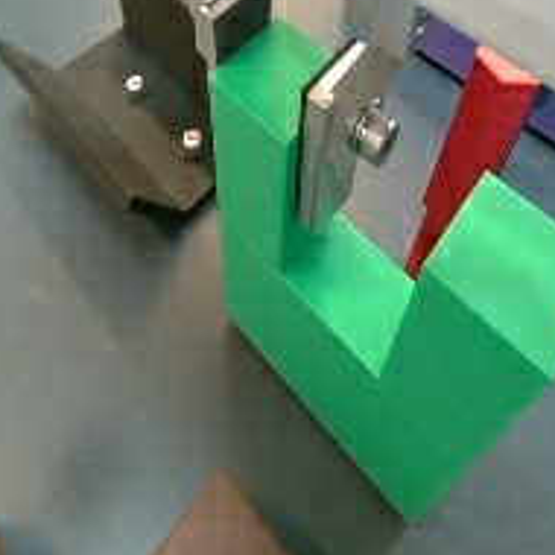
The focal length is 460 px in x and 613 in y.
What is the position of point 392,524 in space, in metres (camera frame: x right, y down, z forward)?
(0.044, 0.072, 0.180)

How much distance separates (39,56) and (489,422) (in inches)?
11.77

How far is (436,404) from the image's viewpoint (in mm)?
133

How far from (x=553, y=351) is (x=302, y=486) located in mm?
110

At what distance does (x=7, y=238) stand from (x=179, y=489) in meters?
0.134

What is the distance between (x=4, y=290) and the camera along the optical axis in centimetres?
21.3

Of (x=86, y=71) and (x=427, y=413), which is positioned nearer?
(x=427, y=413)

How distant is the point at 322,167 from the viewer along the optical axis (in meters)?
0.128

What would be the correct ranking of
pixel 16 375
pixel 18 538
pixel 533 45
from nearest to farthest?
1. pixel 533 45
2. pixel 18 538
3. pixel 16 375

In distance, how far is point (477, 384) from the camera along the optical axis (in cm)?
11.5

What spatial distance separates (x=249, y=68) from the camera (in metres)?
0.135

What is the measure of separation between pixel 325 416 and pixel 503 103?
108 millimetres

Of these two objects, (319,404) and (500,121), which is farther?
(319,404)

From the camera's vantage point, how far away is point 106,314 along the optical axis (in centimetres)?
21.1

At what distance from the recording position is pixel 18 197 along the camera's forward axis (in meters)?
0.236

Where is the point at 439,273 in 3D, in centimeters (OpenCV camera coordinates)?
(3.8, -0.1, 10.9)

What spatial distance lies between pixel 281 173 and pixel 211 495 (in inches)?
3.25

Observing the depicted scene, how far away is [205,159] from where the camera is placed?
0.807 ft

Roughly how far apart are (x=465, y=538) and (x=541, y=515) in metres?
0.032

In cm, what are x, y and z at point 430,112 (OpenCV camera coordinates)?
(9.3, -7.5, 27.8)

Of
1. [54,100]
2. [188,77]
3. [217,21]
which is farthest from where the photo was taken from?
[188,77]

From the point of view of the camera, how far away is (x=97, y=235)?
22.9cm

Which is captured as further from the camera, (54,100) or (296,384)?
(54,100)
